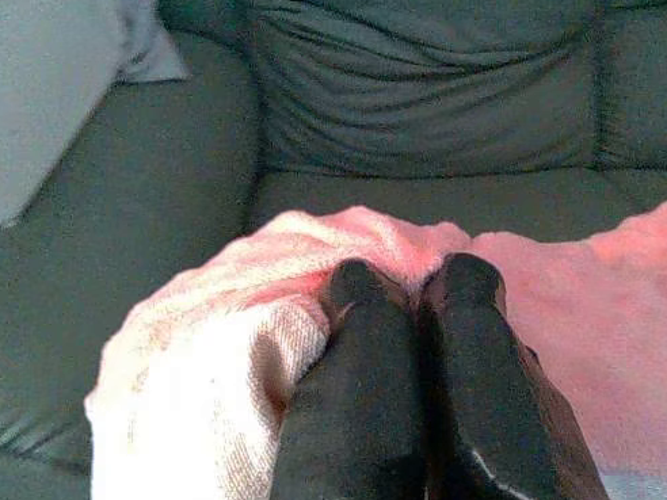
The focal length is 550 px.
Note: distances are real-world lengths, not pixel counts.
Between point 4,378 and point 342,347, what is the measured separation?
0.343 m

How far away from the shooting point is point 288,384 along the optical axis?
7.0 centimetres

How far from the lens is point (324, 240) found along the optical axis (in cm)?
11.8

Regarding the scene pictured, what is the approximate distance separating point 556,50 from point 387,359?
0.809m

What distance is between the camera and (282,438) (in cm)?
6.1

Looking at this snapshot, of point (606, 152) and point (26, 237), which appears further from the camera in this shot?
point (606, 152)

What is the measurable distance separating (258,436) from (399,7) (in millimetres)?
694

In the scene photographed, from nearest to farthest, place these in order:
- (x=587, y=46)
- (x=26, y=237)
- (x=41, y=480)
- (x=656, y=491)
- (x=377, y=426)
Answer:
(x=377, y=426) < (x=656, y=491) < (x=41, y=480) < (x=26, y=237) < (x=587, y=46)

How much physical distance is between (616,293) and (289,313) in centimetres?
9.2

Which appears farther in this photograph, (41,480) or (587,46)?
(587,46)

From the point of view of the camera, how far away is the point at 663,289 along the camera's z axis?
14.1 cm

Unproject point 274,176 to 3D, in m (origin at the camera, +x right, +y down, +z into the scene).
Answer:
(-0.079, -0.099, 0.759)

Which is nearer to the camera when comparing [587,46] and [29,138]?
[29,138]

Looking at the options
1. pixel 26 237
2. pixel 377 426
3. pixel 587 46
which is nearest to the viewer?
pixel 377 426

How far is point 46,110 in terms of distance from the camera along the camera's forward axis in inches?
18.04

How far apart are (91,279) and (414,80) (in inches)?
19.00

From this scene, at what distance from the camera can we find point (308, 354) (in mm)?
71

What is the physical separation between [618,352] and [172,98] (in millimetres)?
593

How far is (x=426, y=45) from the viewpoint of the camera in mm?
697

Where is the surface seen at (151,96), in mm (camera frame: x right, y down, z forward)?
(-194, -164, 604)

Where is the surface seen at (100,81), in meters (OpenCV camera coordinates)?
(-0.229, -0.166, 0.561)

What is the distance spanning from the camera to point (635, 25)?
77.9 centimetres

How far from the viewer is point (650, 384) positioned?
10.0 cm
